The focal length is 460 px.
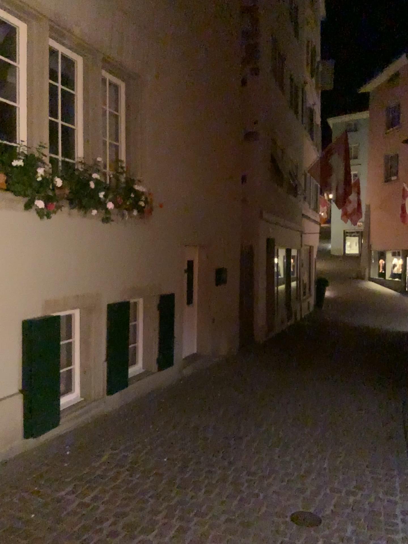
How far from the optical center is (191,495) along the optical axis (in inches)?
126

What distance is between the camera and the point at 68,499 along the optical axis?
3.12 metres

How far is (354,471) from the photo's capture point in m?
3.70

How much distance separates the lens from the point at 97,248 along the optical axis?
4863 mm

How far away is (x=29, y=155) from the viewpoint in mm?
3754

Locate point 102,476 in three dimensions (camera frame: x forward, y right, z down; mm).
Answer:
(3479, -773, 1604)

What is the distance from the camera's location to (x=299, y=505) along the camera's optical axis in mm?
3137

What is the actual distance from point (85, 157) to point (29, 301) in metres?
1.67

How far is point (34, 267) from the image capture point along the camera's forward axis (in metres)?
4.03

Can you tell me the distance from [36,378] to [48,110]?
2.45 m

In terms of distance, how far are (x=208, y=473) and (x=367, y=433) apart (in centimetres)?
189

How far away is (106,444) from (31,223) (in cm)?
207

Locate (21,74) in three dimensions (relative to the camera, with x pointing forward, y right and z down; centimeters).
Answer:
(386, -154, -162)

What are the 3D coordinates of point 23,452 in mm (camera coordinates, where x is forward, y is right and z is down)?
(3824, -1510, 1567)

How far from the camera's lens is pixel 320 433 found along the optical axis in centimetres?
450

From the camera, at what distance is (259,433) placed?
4.45 metres
